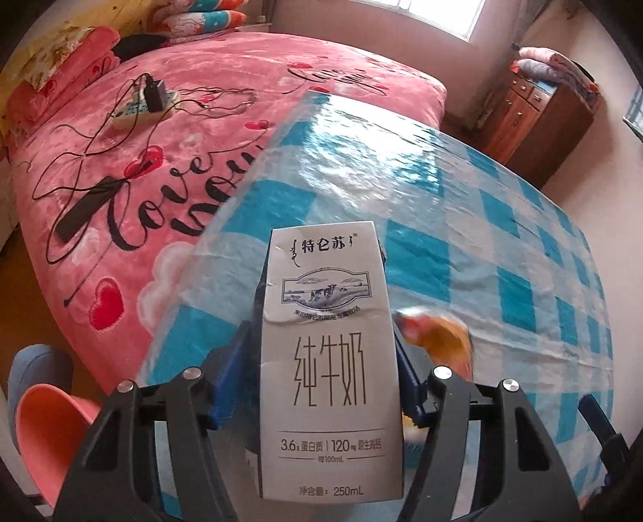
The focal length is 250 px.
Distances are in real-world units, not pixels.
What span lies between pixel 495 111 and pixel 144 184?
7.679 ft

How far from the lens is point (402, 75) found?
2.616 ft

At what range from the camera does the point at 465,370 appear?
0.370 ft

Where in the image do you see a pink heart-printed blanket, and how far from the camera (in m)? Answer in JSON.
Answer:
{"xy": [161, 161], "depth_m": 0.324}

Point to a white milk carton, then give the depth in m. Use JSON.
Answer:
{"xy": [328, 361], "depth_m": 0.088}

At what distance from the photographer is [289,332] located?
3.78 inches

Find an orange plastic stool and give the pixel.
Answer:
(48, 422)

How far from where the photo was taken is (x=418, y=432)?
9.7cm

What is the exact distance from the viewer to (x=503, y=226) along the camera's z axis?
21.5cm

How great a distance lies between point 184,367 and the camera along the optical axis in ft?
0.359

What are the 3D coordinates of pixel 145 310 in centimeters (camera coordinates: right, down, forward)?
(-17.1, 4.8, 19.8)

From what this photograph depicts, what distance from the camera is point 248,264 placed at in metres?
0.146

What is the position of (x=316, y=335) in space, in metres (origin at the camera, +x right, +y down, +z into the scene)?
(-0.001, 0.029, 0.094)

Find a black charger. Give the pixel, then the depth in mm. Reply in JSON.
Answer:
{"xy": [149, 100], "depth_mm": 343}

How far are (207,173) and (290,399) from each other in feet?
1.087

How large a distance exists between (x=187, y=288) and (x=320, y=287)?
3.62 inches

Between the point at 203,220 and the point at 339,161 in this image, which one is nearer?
the point at 339,161

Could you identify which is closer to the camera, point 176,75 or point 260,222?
point 260,222

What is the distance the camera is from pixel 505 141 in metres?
1.103

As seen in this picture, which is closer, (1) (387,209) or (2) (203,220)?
(1) (387,209)

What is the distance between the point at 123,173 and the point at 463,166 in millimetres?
521

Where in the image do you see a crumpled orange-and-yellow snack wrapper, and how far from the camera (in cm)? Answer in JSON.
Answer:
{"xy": [438, 333], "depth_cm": 12.5}
